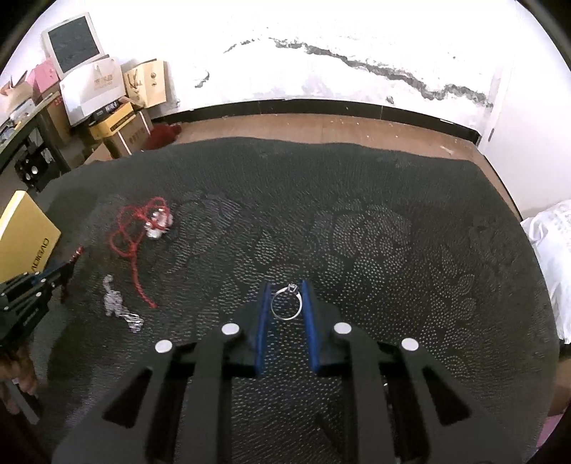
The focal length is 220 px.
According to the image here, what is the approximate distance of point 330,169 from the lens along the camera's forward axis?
227 mm

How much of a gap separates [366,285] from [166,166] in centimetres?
28.7

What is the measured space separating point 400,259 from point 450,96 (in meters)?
1.534

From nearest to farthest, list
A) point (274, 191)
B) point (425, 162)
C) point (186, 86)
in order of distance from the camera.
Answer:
point (274, 191) → point (425, 162) → point (186, 86)

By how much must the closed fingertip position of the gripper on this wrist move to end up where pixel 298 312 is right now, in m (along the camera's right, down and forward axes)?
(0.006, 0.017, 0.012)

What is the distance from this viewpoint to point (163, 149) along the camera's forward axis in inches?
11.73

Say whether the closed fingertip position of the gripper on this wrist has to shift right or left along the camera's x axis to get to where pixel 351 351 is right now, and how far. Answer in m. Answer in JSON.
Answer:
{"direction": "right", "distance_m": 0.021}

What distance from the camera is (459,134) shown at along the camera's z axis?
107.4 cm

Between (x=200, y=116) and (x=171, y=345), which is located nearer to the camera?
(x=171, y=345)

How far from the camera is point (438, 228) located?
17.2 cm

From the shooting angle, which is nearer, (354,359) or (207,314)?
(354,359)

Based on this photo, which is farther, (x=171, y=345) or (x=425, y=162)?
(x=425, y=162)

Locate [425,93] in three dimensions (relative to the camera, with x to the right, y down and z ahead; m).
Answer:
(0.882, -0.889, 0.961)

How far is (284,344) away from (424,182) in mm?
221

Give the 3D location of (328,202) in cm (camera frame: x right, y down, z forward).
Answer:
(3.8, -2.9, 19.8)

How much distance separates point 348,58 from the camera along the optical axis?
0.923m

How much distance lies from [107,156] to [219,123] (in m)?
0.786

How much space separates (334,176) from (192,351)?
0.661ft

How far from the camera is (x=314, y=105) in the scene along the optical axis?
3.992 feet

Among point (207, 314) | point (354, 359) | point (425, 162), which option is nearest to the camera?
point (354, 359)

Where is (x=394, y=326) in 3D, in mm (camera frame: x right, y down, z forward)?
(74, 64, 128)

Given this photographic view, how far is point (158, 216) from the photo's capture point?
8.05 inches

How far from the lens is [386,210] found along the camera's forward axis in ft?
0.616

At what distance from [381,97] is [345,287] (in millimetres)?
1404

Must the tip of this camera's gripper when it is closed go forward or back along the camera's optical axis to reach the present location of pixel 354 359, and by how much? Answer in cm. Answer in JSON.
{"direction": "back", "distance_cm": 6.9}

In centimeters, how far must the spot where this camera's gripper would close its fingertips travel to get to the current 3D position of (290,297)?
2.1

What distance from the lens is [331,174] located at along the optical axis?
222mm
